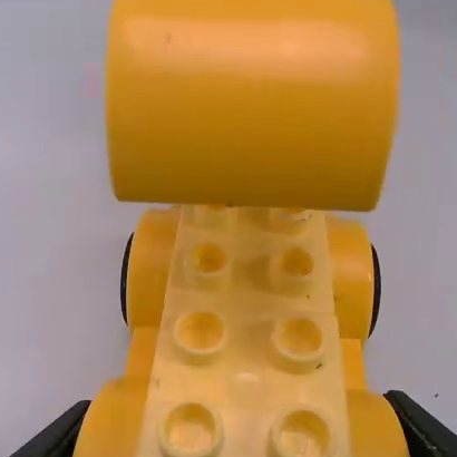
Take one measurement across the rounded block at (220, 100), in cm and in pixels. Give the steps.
Real size ≈ 3.6 cm
Edges: (106, 100), (397, 100)
Apparent size = 397 − 106 = 291 px
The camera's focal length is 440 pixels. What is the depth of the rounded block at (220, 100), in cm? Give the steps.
Depth = focal length × real size / apparent size = 440 × 3.6 / 291 = 5.4 cm
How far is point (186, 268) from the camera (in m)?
0.080
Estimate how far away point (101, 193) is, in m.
0.160
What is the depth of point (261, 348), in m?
0.070
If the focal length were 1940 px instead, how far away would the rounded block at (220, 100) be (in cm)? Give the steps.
Depth = focal length × real size / apparent size = 1940 × 3.6 / 291 = 24.0 cm
